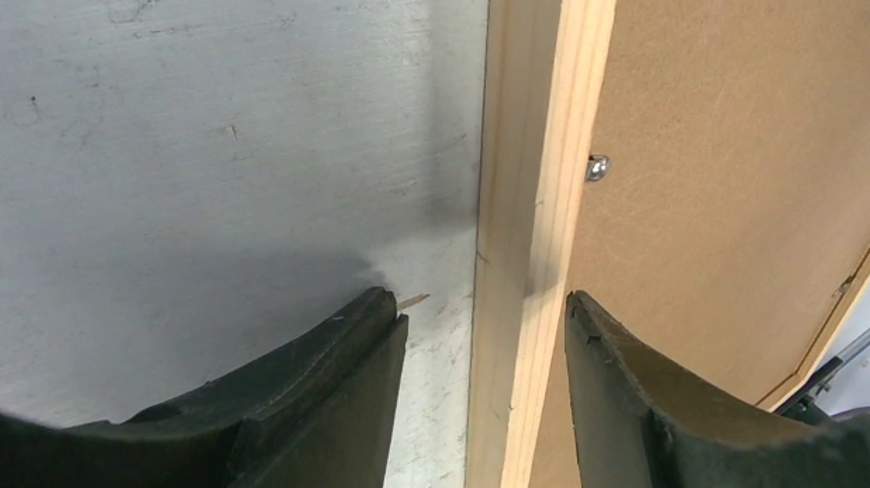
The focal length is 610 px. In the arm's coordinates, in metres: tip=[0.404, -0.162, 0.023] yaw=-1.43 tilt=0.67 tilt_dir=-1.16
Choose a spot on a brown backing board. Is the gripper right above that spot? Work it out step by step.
Brown backing board: at (777, 97)
Spot straight below the gripper: (445, 266)
Gap right in the image ≈ 0.137 m
Gap up in the image ≈ 0.006 m
Image right, in the arm's axes = (cos(yaw), sin(yaw)) = (cos(-1.43), sin(-1.43)) = (0.140, -0.990)
Image up, in the arm's axes = (-sin(yaw), cos(yaw)) = (0.990, 0.140)
Move = gap right * image right + gap up * image up = 0.137 * (0.140, -0.990) + 0.006 * (0.990, 0.140) = (0.025, -0.135) m
Goal = tip + move = (0.404, -0.162) + (0.025, -0.135) = (0.429, -0.297) m
Length of the move = sqrt(0.025^2 + (-0.135)^2) = 0.137 m
Lined up (within 0.02 m)? 0.137 >= 0.02, so no
